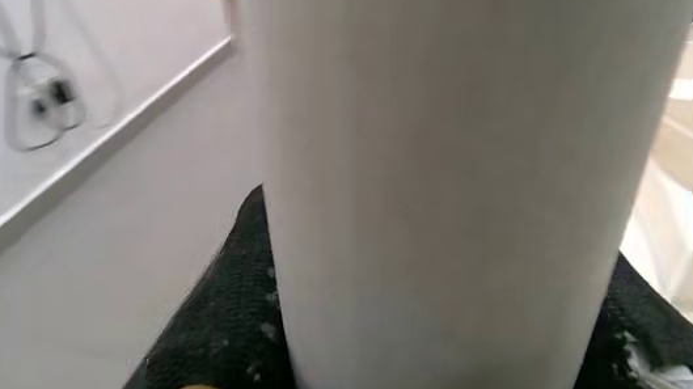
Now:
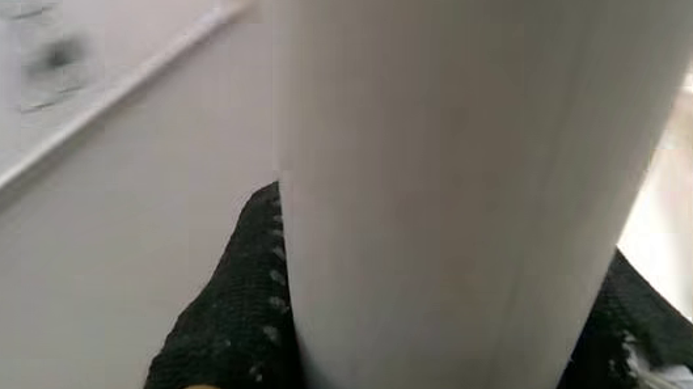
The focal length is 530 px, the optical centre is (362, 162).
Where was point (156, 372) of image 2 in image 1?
on the gripper
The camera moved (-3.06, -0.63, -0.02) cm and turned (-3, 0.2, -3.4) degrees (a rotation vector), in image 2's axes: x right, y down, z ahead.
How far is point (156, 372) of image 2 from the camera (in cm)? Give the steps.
Same point in image 1: it moves with the camera, so can't triangulate
Estimated depth ≈ 5.6 cm
